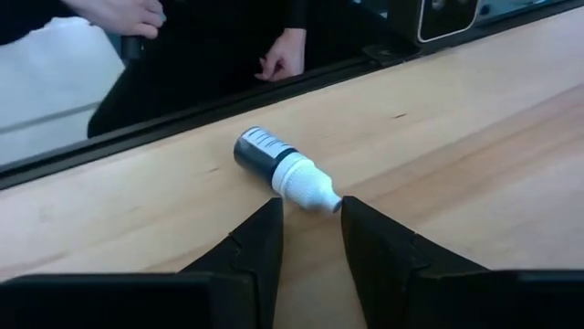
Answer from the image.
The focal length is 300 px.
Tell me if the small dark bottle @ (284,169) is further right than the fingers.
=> No.
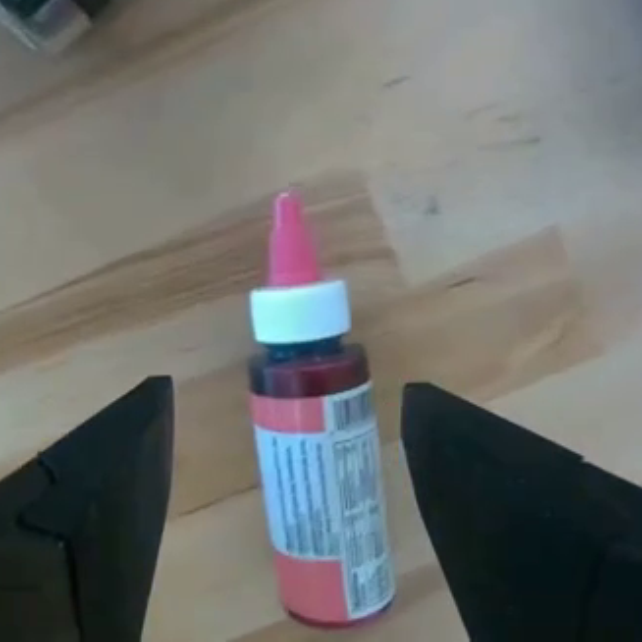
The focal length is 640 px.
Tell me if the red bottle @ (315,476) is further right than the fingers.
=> Yes.
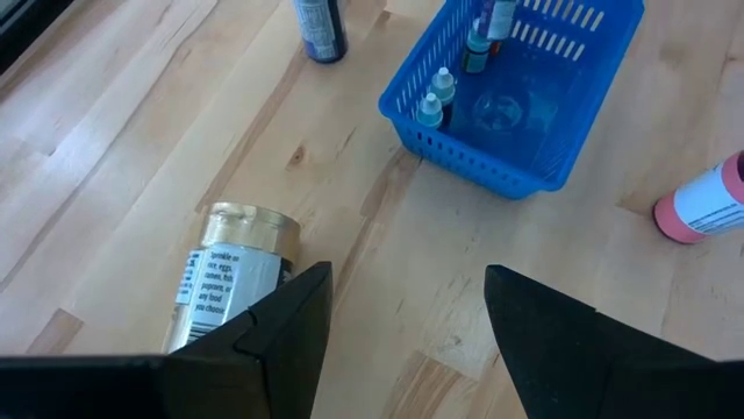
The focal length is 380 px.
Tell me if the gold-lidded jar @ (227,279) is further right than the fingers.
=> No.
